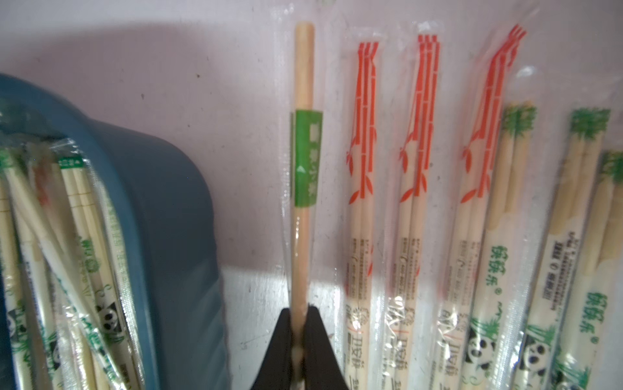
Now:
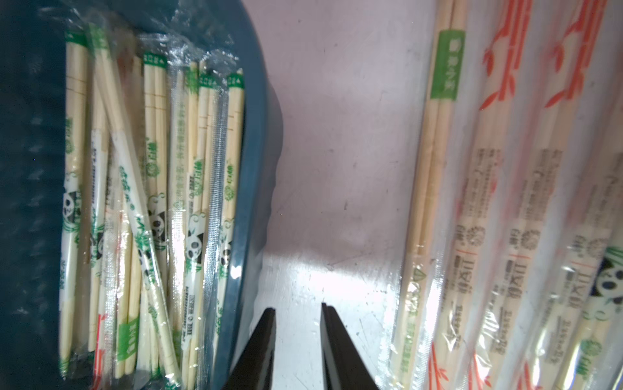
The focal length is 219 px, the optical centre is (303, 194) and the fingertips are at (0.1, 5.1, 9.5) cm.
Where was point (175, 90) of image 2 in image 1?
[97, 184]
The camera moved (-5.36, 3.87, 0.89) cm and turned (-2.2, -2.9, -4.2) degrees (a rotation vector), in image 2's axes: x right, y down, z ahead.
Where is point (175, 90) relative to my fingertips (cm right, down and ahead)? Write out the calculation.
Match in image 1: (97, 184)
Lens distortion: small
Corrected for the turn = (97, 184) rotated by (2.2, 2.9, 4.2) degrees = (118, 162)
Shift in y = 162 - 90 = 72 px
Pixels from centre = 162 - 194 = -32 px
Depth = (focal length * move down - pixels from centre * move ahead) / shift = (219 * 3.87 - (-32) * 0.89) / 72 = (847.53 - (-28.48)) / 72 = 876.01 / 72 = 12.2 cm
Right of the camera: about -7.2 cm
Down from the camera: about -5.4 cm
Offset = (right, down, depth) - fingertips = (-7.2, -5.4, 12.2) - (0.1, 5.1, 9.5) = (-7.3, -10.5, 2.7) cm
If I closed now, would that point be between the fingertips? no
